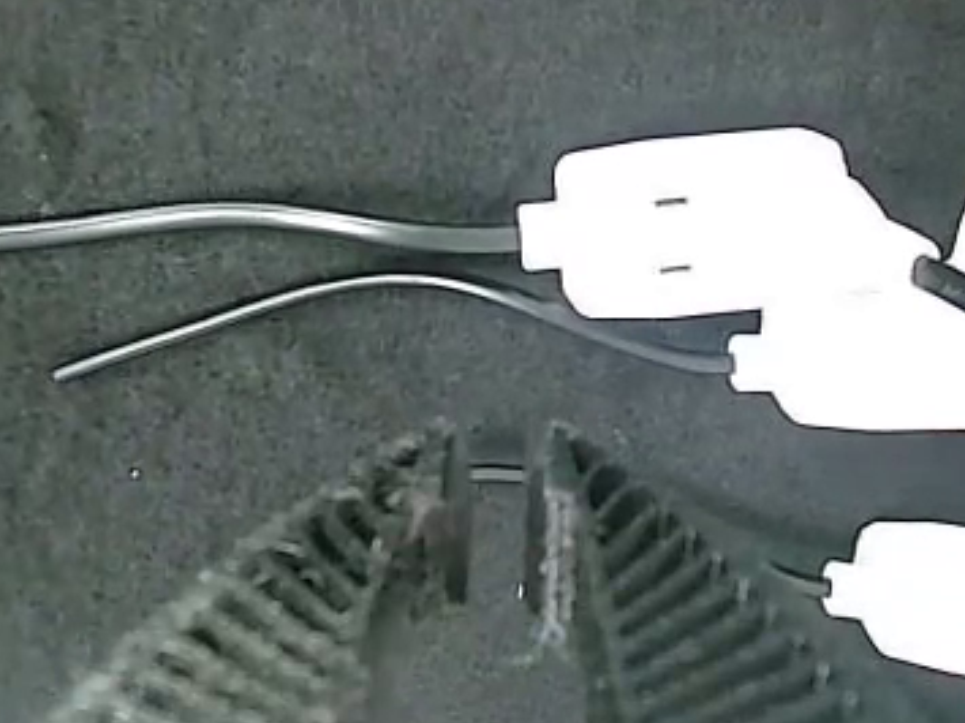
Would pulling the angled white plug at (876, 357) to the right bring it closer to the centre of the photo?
No
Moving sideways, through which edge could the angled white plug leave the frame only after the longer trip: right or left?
Left
